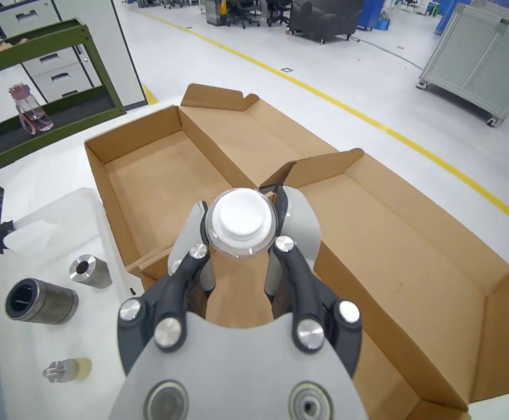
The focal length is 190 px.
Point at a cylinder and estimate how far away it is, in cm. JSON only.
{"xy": [89, 270], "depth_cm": 25.0}
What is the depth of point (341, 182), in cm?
36.8
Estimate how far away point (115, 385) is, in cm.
22.0
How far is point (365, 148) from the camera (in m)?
1.380
